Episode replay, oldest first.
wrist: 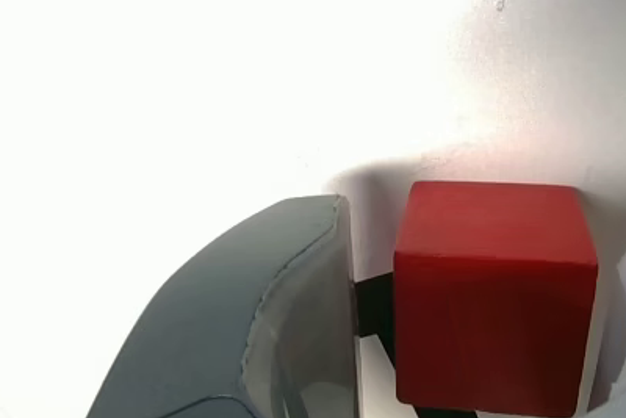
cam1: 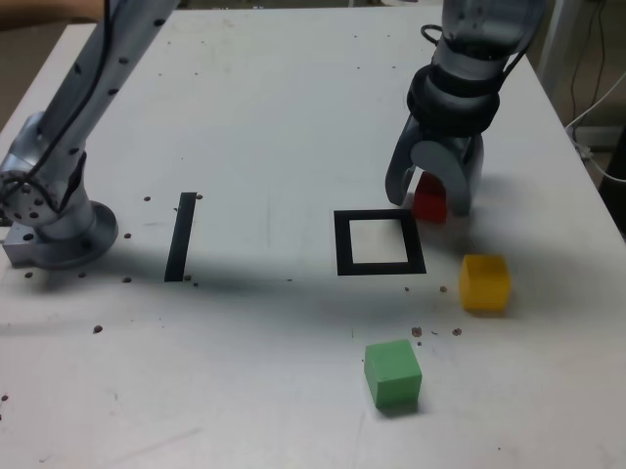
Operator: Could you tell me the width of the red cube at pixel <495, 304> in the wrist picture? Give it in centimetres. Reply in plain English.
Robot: The red cube at pixel <495, 304> in the wrist picture is roughly 4.0 centimeters across.
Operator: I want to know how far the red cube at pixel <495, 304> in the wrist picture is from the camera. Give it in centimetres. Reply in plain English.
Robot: From where the picture was taken, the red cube at pixel <495, 304> in the wrist picture is about 12.2 centimeters away.
